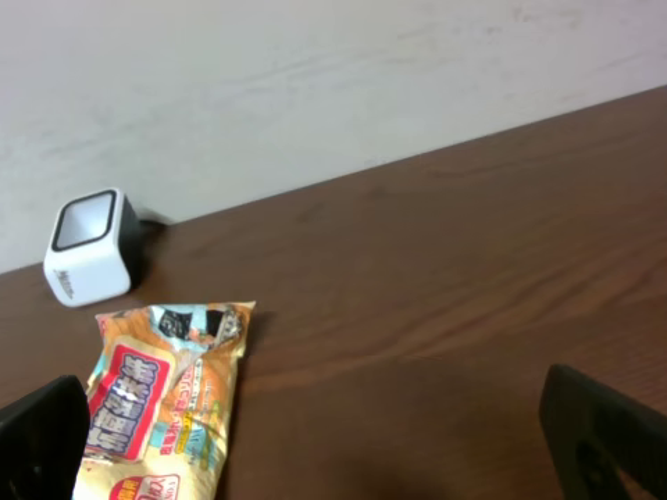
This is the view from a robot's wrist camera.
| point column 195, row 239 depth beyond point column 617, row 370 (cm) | 27.9 |
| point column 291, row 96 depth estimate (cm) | 54.2 |
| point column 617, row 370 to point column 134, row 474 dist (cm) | 27.9 |
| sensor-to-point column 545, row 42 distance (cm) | 55.0 |
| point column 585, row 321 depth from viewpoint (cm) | 30.5 |
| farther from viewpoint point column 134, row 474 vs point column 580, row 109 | point column 580, row 109 |
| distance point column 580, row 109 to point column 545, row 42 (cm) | 10.3 |
